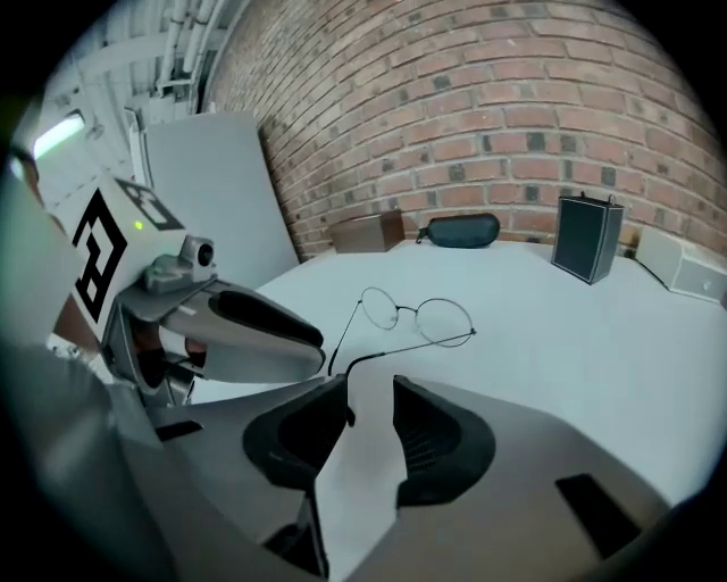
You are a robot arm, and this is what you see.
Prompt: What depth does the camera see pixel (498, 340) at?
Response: It's 14.6 centimeters away.

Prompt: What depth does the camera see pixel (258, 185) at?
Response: It's 62.0 centimeters away.

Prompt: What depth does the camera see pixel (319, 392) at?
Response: It's 8.2 centimeters away.

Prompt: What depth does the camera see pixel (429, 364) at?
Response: It's 15.1 centimeters away.

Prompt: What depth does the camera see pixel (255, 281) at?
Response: It's 69.0 centimeters away.

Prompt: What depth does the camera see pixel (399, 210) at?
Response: It's 47.9 centimeters away.

